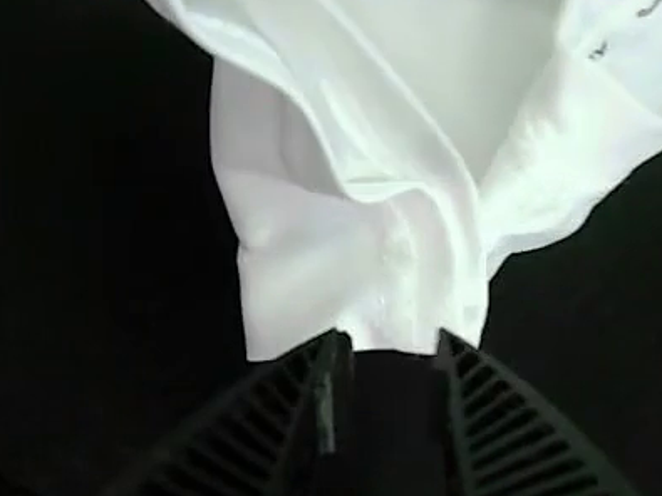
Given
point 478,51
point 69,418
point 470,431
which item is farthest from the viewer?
point 69,418

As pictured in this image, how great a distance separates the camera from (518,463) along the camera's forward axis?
0.10 metres

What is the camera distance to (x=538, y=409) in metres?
0.11

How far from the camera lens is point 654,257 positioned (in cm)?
17.9

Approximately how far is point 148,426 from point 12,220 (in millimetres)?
69

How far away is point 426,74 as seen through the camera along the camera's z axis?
160 mm

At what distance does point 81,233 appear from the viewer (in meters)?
0.19

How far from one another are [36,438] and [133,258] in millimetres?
71

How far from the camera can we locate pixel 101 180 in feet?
0.61

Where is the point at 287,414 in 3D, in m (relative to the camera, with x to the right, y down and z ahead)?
(-0.006, 0.025, 0.115)

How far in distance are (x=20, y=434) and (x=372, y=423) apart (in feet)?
0.33

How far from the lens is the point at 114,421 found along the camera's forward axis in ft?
0.73

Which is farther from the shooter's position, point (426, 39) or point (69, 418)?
point (69, 418)

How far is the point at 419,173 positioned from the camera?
14.5 centimetres

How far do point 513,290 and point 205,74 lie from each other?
3.55 inches

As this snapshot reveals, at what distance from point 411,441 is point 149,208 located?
0.318ft

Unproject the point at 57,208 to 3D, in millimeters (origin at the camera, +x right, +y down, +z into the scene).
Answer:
(-65, -9, 190)

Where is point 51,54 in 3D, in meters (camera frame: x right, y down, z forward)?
(-0.060, -0.042, 0.171)

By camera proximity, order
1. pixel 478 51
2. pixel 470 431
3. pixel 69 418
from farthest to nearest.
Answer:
pixel 69 418, pixel 478 51, pixel 470 431

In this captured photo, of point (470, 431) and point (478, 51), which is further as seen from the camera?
point (478, 51)

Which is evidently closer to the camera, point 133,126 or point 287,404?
point 287,404

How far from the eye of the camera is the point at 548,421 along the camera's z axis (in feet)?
0.34

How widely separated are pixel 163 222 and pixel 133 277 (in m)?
0.02
